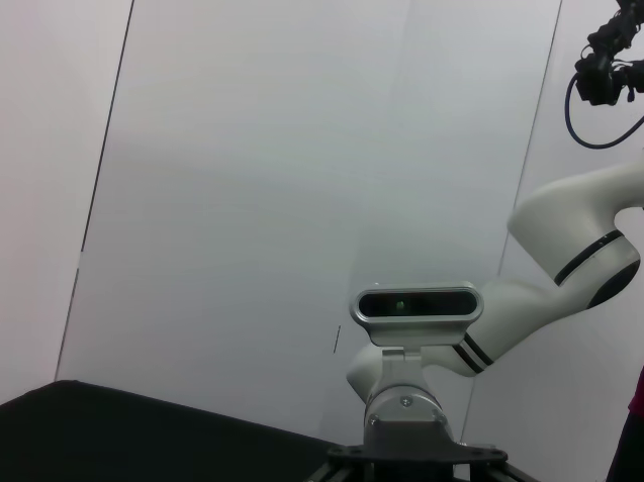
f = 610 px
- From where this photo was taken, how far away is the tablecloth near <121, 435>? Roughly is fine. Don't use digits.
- Seven hundred sixty-eight millimetres.
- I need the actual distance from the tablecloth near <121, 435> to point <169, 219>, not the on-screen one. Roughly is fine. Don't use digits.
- Two hundred ninety millimetres.
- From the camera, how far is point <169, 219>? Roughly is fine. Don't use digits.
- Eight hundred sixty-four millimetres.
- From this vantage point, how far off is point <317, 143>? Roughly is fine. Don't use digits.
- Eight hundred seventy millimetres.
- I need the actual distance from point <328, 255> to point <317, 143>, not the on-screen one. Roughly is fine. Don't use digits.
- One hundred fifty-eight millimetres.
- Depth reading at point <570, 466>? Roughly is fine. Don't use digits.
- Eight hundred eighty-seven millimetres.
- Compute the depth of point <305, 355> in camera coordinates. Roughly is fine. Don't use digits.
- Eight hundred seventy-nine millimetres.
